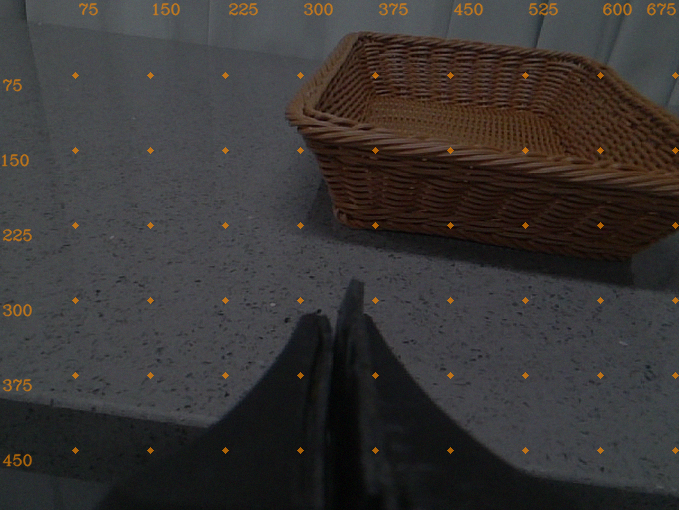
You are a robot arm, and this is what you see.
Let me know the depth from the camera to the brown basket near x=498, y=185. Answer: 271 millimetres.
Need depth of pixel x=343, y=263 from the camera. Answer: 287 millimetres.
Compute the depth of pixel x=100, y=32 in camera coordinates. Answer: 746 millimetres.
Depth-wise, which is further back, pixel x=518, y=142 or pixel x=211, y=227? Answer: Pixel x=518, y=142.
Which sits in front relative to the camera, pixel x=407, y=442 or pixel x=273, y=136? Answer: Pixel x=407, y=442.
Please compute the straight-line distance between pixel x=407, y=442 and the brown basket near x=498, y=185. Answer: 221 millimetres.
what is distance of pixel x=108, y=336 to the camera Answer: 222 millimetres.
